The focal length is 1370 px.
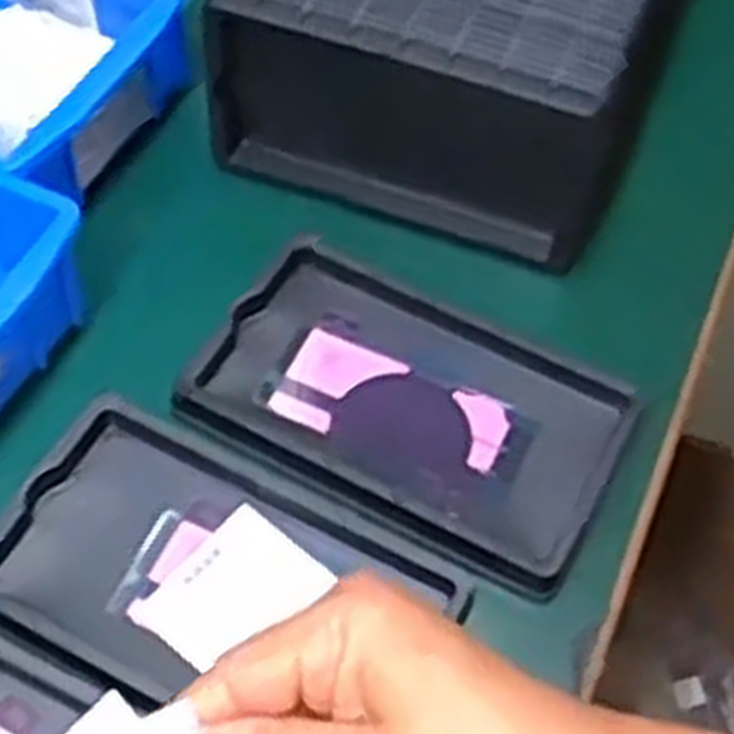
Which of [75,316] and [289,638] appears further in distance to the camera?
[75,316]

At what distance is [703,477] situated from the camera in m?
0.984

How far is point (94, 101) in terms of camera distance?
537 millimetres

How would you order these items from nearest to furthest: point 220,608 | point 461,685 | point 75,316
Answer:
point 461,685 → point 220,608 → point 75,316

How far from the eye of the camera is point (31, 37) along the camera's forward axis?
60.2 centimetres

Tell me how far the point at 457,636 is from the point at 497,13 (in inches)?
10.17

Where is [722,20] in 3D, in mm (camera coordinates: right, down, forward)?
(165, -161, 633)

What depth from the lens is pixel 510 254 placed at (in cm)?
57.5

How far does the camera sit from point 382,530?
50.3 cm

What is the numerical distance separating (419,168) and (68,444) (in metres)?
0.193

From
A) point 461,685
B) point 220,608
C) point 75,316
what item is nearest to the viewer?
point 461,685

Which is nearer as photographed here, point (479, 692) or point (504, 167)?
point (479, 692)

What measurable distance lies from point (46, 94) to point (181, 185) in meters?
0.077

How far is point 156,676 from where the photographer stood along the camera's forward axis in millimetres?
462

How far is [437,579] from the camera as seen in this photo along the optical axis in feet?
1.607

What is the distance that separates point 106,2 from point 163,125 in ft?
0.205

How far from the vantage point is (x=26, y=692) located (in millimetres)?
464

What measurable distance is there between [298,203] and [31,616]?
0.210 m

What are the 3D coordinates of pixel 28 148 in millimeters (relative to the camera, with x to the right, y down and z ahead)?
(-131, -84, 525)

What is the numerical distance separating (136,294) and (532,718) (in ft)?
0.887

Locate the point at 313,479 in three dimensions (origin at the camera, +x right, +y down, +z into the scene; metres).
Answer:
(-0.020, 0.041, 0.514)

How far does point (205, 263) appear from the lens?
56.7cm

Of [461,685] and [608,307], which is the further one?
[608,307]
